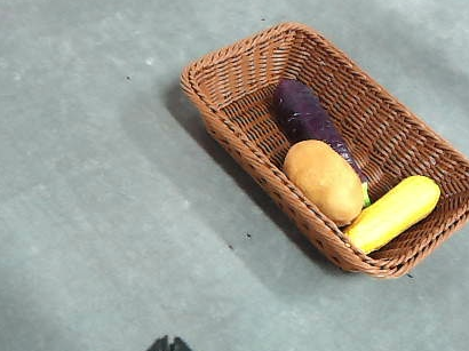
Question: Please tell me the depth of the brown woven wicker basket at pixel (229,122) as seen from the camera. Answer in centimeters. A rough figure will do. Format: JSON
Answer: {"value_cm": 50}

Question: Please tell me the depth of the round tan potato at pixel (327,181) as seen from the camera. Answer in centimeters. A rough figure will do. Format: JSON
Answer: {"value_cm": 49}

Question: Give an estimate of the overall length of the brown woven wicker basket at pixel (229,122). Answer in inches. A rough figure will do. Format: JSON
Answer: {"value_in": 12}

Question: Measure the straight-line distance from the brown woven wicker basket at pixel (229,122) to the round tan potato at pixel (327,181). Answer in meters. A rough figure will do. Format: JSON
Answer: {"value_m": 0.11}

